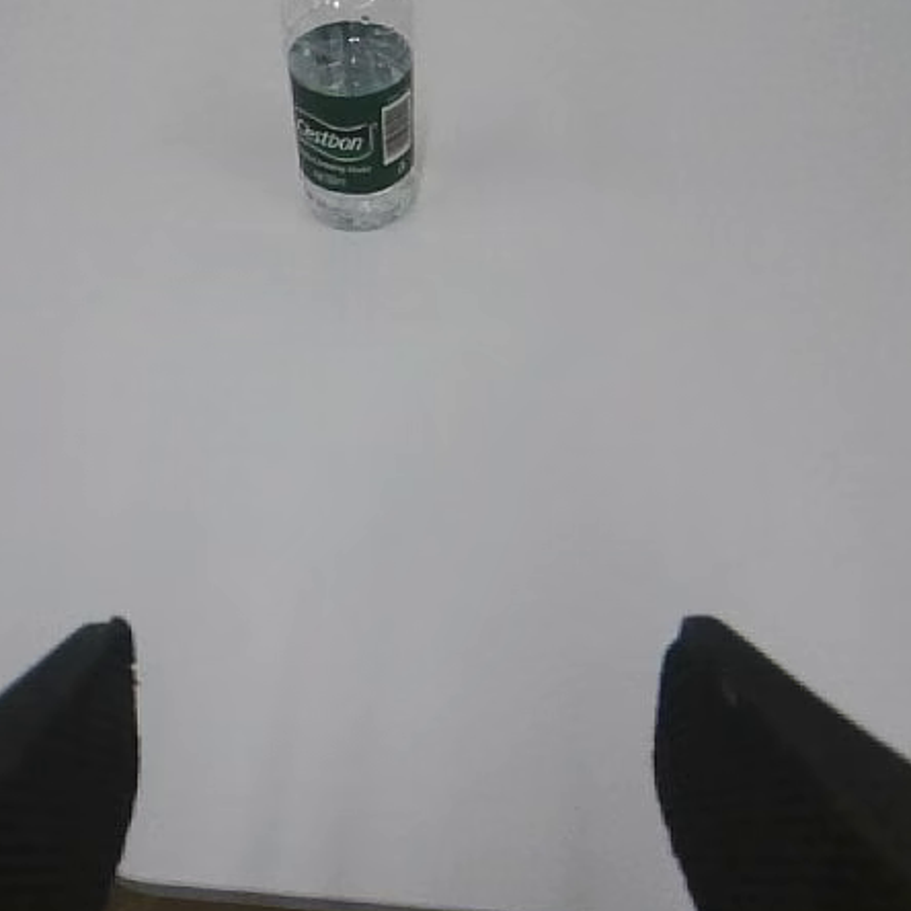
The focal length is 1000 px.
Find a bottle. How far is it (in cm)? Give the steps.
Location: (349, 113)
Opposite edges: (292, 110), (415, 104)
Span in pixels = sqrt((415 - 292)**2 + (110 - 104)**2) = 123 px
True span ~ 5.7 cm
Distance = focal length * true span / span in pixels = 1000 * 5.7 / 123 = 46.3 cm
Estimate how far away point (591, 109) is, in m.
0.57
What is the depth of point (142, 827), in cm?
32.7
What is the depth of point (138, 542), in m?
0.40
